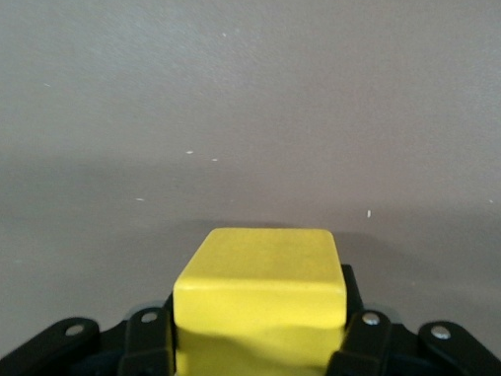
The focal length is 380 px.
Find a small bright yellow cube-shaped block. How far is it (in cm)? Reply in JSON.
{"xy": [259, 293], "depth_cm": 10.8}
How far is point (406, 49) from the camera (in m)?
0.172
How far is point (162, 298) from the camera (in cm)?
18.9
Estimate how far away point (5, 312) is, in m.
0.199
